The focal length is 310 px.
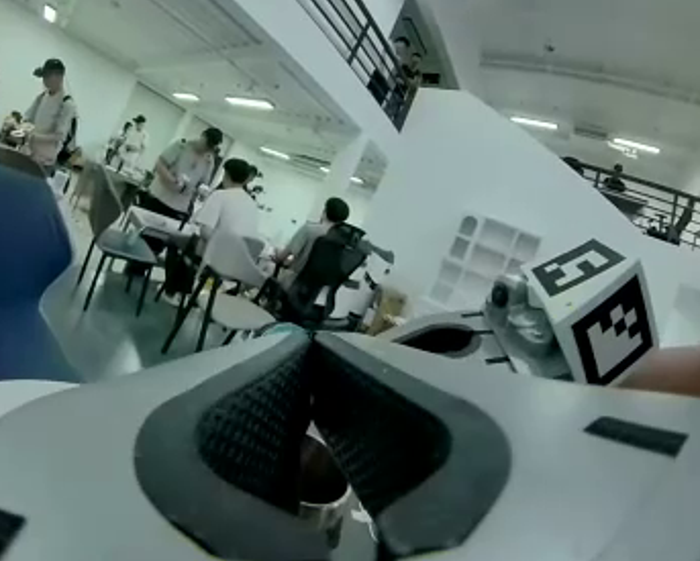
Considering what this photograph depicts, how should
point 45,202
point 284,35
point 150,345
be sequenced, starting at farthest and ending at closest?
point 284,35, point 150,345, point 45,202

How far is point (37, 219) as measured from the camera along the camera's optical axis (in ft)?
2.148

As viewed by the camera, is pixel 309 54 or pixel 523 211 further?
pixel 523 211

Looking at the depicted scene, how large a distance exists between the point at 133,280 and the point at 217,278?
4.456ft

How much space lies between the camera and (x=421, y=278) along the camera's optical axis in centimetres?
430.6

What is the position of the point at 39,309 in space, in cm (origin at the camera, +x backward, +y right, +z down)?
(-78.1, -102.8, 17.7)

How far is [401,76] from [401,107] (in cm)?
54.9

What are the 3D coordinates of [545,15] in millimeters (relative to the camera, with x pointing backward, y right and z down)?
(-4080, 4100, -4766)

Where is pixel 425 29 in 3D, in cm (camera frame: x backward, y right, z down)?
(-507.6, 180.7, -517.4)

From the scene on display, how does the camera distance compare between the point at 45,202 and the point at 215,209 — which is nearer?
the point at 45,202

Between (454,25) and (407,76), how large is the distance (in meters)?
1.724

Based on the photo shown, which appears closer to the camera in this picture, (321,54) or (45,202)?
(45,202)

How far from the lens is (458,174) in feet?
13.846

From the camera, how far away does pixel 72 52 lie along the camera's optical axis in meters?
3.566

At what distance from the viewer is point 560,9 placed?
3.795 m

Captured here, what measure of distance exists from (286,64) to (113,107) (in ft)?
17.139

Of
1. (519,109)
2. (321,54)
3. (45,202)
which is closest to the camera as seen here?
(45,202)

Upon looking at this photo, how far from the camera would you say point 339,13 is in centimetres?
283.5

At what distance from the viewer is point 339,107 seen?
11.179ft

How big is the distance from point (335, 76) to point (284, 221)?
483.0cm

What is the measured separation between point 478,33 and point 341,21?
4407 millimetres

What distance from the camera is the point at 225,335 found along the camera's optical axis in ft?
8.109

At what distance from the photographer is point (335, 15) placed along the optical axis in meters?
2.893
